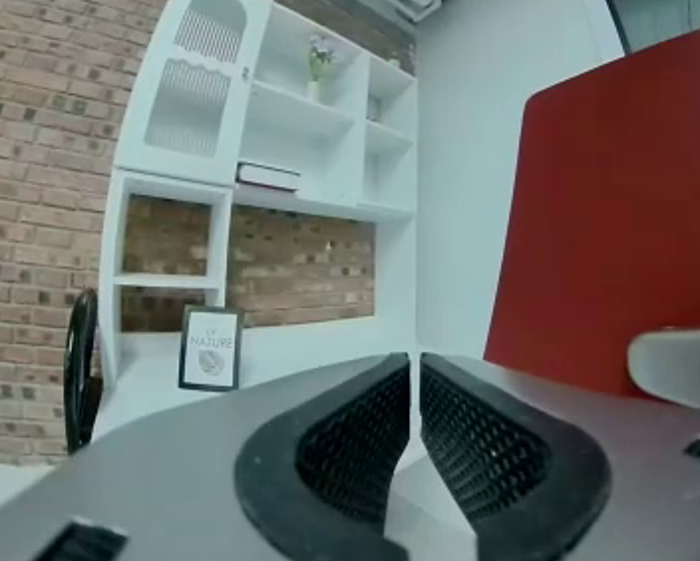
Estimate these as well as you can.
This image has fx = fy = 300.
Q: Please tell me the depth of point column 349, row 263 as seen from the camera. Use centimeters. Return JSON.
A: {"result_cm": 136.7}
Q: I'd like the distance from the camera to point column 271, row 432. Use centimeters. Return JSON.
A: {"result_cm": 7.1}
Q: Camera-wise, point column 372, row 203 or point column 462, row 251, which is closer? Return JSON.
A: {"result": "point column 372, row 203"}
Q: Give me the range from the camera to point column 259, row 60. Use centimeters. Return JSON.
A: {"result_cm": 93.5}
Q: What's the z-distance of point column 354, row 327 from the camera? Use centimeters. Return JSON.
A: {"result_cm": 134.5}
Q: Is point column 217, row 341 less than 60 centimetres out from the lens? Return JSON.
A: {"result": false}
